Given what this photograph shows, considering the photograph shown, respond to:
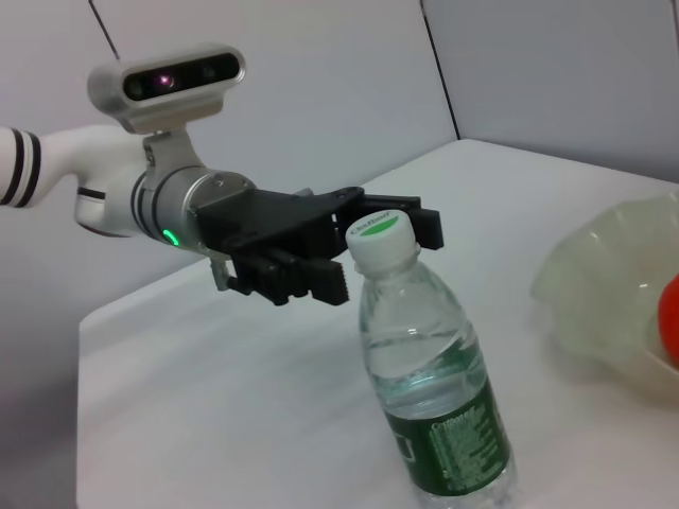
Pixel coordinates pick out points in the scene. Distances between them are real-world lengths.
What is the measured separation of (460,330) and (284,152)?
607 mm

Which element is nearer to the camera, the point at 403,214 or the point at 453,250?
the point at 403,214

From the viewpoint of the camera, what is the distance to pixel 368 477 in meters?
0.416

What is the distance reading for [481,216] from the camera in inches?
27.78

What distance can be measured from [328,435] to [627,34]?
46.7 centimetres

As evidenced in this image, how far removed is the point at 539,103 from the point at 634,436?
0.503 m

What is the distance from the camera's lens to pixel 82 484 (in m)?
0.516

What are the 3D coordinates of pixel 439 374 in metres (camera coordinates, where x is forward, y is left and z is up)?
(0.312, -0.045, -0.058)

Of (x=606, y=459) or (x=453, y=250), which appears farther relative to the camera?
(x=453, y=250)

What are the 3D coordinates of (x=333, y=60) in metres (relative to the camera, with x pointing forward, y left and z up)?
(0.869, 0.017, 0.263)

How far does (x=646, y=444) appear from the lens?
1.202ft

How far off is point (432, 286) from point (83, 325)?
2.040 feet

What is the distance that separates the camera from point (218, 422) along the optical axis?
527 millimetres

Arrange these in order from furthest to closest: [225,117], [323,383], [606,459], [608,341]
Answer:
[225,117], [323,383], [608,341], [606,459]

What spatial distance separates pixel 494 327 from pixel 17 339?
2.022 ft

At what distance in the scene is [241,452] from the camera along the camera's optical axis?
48.3cm

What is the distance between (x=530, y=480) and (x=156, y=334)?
1.543ft

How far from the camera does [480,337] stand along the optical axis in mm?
510

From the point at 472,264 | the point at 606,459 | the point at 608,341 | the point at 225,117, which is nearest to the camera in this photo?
the point at 606,459

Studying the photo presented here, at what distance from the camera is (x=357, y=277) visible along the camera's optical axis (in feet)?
2.216

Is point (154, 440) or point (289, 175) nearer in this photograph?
point (154, 440)

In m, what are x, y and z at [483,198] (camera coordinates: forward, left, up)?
(0.744, -0.158, 0.066)

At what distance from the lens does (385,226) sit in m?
0.299
